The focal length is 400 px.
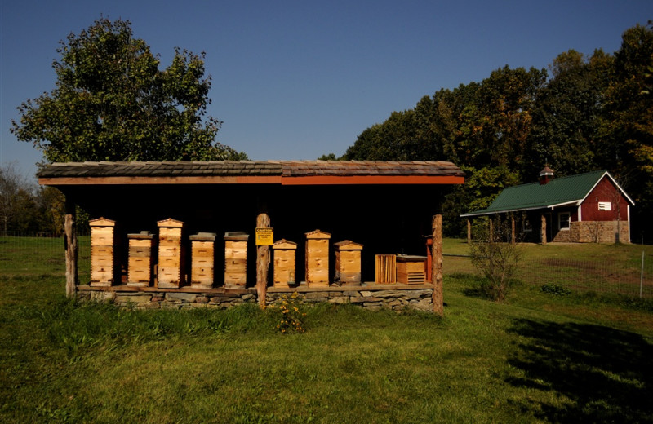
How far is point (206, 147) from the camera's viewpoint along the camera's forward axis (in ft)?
68.0

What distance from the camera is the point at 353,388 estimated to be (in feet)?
18.2

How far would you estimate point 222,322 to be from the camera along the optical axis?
795cm

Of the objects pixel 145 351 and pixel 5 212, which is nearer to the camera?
pixel 145 351

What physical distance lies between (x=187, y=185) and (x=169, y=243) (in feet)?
4.88

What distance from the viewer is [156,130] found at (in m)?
19.8

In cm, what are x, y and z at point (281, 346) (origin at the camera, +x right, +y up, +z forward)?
(-81, -239, 712)

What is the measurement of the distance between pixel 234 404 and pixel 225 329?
292cm

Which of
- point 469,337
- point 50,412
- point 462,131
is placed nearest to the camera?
point 50,412

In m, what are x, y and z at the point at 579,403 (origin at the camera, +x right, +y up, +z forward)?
(3.33, -2.53, 5.27)

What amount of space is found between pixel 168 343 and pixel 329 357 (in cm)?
288

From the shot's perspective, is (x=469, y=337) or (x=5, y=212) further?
(x=5, y=212)

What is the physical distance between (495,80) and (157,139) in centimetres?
4038

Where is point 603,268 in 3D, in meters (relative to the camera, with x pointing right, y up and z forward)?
(12.96, -2.65, 18.69)

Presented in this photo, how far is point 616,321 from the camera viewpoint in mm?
11172

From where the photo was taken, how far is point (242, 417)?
15.2 ft

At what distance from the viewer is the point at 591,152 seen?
134 feet

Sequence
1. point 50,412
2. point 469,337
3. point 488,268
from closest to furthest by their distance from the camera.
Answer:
1. point 50,412
2. point 469,337
3. point 488,268

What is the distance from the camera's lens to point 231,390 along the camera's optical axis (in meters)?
5.37

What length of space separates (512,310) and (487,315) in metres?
1.90

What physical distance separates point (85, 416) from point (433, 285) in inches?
285

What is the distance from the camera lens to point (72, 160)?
1764 cm
